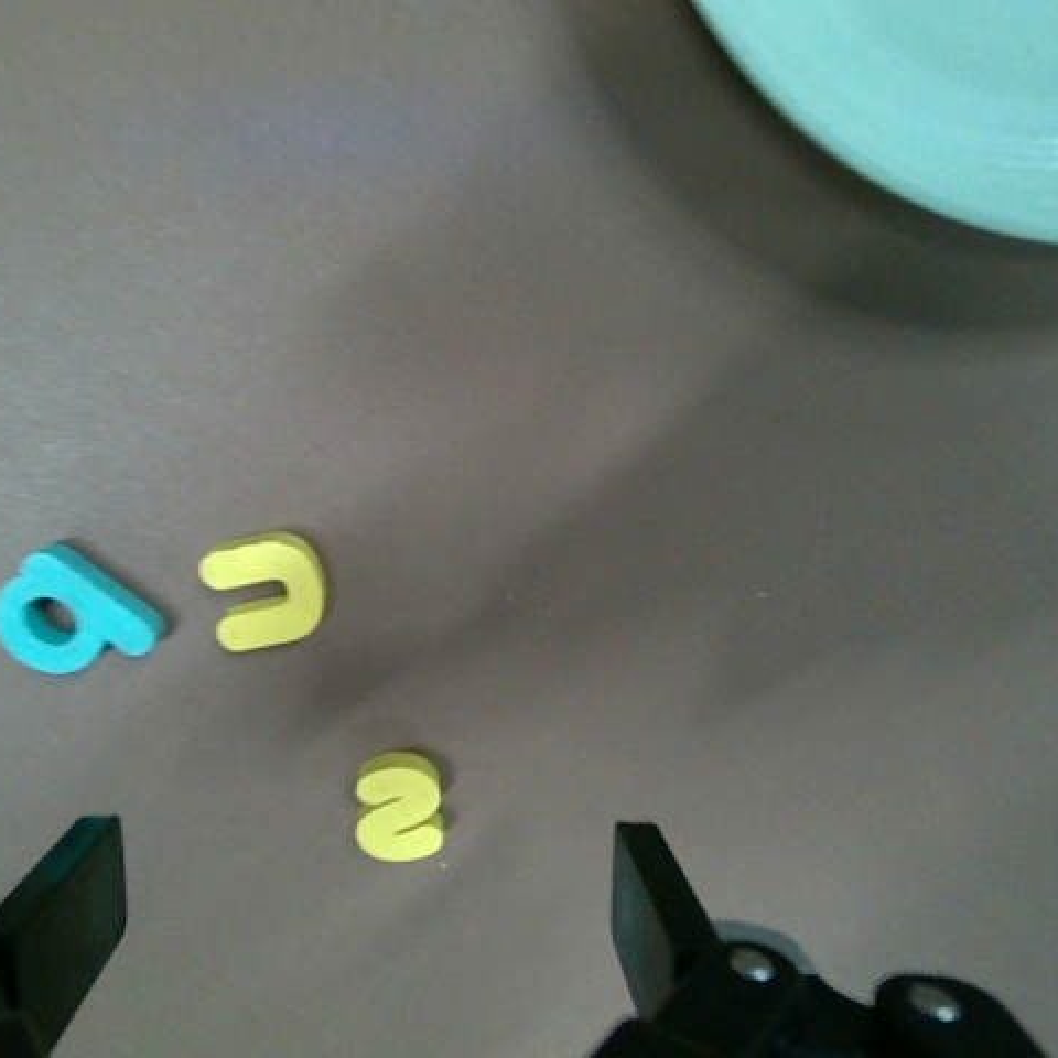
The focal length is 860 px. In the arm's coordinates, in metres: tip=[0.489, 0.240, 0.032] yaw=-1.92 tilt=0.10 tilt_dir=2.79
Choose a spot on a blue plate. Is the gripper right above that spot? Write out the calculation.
Blue plate: at (984, 109)
Where the gripper would land: (385, 750)
Error right in the image ≈ 0.121 m
Error up in the image ≈ 0.139 m
Image right, in the arm's axes = (cos(yaw), sin(yaw)) = (cos(-1.92), sin(-1.92)) = (-0.342, -0.940)
Image up, in the arm's axes = (-sin(yaw), cos(yaw)) = (0.940, -0.342)
Move = error right × image right + error up × image up = 0.121 × (-0.342, -0.940) + 0.139 × (0.940, -0.342) = (0.089, -0.161) m
Target = tip + move = (0.489, 0.240) + (0.089, -0.161) = (0.578, 0.079) m
Distance to move = √(0.089² + (-0.161)²) = 0.184 m
Lined up (within 0.02 m)? 0.184 ≥ 0.02, so no
